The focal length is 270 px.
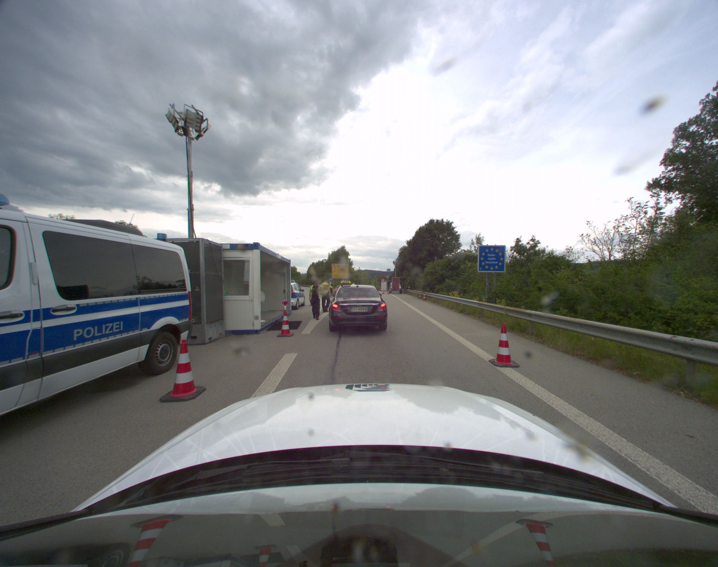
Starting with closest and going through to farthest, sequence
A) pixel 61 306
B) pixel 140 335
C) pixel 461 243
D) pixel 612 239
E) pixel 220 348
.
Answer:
pixel 61 306 < pixel 140 335 < pixel 220 348 < pixel 612 239 < pixel 461 243

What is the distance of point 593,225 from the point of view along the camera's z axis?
11.3 metres

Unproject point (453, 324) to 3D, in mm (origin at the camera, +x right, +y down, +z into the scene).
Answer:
(3299, 1542, 9922)

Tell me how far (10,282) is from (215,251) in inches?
200

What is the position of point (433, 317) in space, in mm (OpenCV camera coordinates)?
(3119, 1559, 11970)

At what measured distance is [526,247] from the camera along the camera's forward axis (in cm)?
1577

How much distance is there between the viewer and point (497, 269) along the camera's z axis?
593 inches

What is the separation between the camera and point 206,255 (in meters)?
7.18

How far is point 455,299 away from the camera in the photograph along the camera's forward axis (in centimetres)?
1611

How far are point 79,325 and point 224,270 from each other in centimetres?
534

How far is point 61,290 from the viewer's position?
3.02 metres

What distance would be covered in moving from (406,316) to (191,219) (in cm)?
903

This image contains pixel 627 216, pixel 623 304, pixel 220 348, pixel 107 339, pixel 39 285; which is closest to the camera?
pixel 39 285

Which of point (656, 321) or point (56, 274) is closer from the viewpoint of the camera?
point (56, 274)

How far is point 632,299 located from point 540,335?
7.40 ft

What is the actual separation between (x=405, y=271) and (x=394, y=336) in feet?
174

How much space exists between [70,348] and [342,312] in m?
5.38

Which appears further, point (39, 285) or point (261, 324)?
point (261, 324)

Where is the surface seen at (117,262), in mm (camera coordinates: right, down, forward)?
(-4473, -346, 4876)

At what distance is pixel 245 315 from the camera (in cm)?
832

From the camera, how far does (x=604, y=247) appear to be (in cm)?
1076

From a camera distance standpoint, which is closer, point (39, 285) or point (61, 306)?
point (39, 285)

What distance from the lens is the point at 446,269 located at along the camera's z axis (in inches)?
1029
